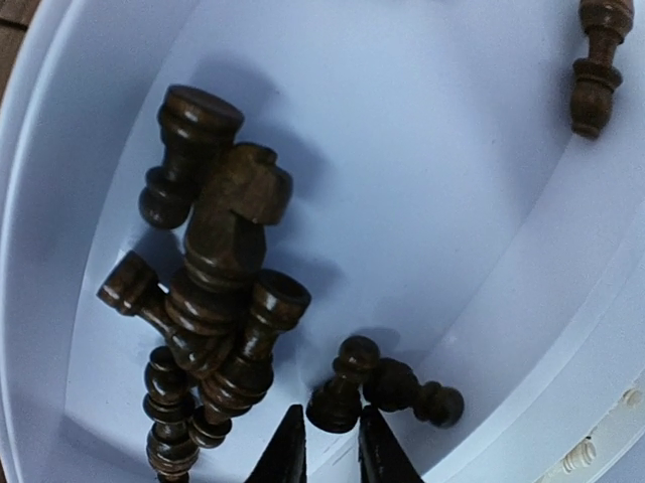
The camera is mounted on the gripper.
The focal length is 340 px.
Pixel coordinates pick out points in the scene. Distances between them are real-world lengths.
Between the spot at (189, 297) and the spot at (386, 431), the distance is 2 inches.
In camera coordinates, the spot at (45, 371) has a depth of 3 inches.
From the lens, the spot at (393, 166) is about 3 inches away.
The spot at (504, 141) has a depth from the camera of 3 inches.
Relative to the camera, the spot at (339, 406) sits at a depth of 4 inches.
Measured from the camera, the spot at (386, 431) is 3 inches away.
